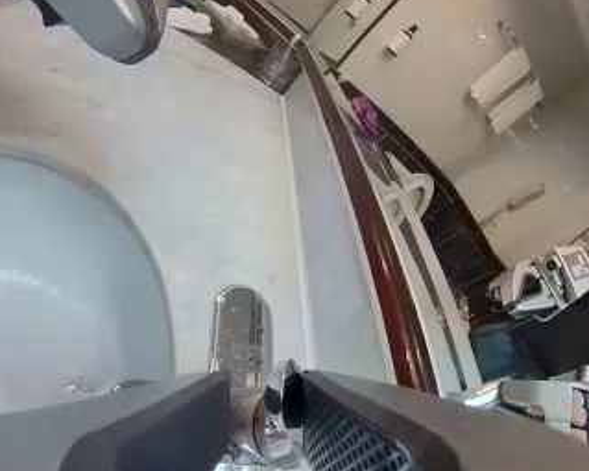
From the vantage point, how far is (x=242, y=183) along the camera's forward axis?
399 millimetres

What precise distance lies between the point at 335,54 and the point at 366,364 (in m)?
1.324

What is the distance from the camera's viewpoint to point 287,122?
62.8 centimetres

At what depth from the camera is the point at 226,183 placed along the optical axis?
37.5cm

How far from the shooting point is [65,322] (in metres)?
0.169

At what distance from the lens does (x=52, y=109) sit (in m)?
0.241

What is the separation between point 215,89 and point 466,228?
5.355 feet

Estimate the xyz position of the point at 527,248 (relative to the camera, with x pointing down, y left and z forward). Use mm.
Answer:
(75, -1293, 1329)

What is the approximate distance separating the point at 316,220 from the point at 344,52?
1.136 m

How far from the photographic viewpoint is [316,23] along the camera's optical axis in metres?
1.084

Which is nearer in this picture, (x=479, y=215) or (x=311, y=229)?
(x=311, y=229)

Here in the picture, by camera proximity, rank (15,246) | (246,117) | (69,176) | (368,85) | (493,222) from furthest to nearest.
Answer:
(493,222) > (368,85) > (246,117) > (69,176) > (15,246)

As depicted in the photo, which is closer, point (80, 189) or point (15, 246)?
point (15, 246)

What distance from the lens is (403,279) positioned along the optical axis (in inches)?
10.33

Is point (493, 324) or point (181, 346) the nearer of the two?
point (181, 346)

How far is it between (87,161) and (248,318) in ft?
0.787

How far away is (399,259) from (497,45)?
150.6cm

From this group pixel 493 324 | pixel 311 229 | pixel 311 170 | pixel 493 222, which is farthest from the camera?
pixel 493 222

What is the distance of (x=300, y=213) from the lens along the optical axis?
434 mm

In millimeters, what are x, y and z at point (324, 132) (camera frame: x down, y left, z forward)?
(-182, -54, 475)

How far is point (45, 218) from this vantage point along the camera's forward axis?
19.0 centimetres

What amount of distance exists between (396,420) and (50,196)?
0.981ft

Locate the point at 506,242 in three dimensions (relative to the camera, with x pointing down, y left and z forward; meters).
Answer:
(0.044, -1.188, 1.381)
